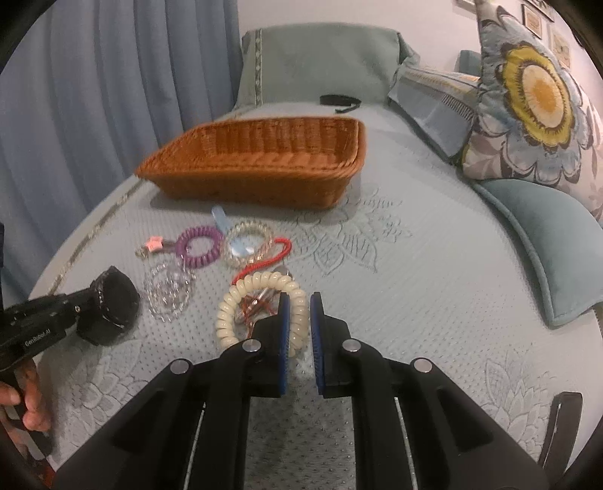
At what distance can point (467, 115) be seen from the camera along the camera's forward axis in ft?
1.07

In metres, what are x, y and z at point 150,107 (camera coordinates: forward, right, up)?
(0.562, -0.506, 0.464)

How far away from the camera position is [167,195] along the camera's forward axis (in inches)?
11.24

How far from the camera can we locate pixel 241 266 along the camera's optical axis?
7.76 inches

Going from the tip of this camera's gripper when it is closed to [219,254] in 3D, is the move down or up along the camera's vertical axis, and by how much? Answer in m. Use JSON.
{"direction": "up", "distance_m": 0.028}

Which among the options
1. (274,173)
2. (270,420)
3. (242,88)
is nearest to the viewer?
(270,420)

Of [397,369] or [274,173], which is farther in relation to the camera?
[274,173]

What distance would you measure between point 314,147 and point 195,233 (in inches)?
8.59

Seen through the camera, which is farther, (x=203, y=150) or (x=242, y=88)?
(x=242, y=88)

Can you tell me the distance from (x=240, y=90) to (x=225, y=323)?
1.20m

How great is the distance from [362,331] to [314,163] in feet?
0.78

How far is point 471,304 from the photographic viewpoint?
15.8 centimetres

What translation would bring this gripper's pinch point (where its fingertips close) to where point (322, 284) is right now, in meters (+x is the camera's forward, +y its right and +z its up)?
(0.051, 0.016, 0.005)

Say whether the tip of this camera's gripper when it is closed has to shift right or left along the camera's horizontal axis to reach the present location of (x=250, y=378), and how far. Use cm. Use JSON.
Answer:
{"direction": "left", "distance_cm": 1.7}

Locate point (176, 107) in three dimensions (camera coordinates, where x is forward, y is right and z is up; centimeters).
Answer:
(62.9, -43.7, 48.5)

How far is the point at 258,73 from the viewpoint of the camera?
35.55 inches

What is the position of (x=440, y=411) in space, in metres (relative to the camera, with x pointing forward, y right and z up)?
(0.042, 0.038, -0.045)

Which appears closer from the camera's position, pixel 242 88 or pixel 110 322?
pixel 110 322

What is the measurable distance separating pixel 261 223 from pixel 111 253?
0.20m

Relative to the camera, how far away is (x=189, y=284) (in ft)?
0.61

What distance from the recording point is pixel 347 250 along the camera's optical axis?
20.5 cm

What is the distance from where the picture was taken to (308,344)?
14.4 cm

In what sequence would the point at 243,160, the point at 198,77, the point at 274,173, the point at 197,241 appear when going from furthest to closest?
1. the point at 198,77
2. the point at 243,160
3. the point at 197,241
4. the point at 274,173

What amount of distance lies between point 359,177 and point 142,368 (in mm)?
329

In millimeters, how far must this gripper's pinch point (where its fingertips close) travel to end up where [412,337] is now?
84

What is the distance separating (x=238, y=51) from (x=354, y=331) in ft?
4.60

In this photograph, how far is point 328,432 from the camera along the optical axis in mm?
102
